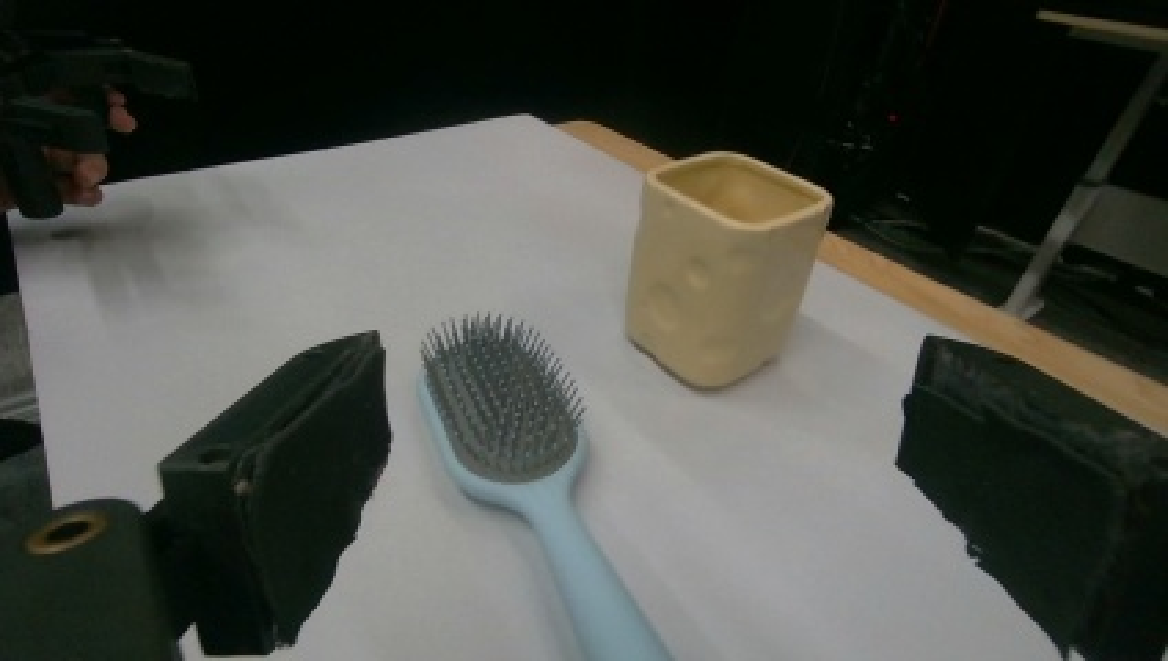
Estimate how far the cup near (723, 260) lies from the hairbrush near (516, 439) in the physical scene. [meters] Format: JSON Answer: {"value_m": 0.13}
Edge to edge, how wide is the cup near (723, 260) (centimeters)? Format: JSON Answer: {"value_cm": 10}
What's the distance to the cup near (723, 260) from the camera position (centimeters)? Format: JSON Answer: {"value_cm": 30}
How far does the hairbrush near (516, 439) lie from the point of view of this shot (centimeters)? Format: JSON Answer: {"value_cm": 28}
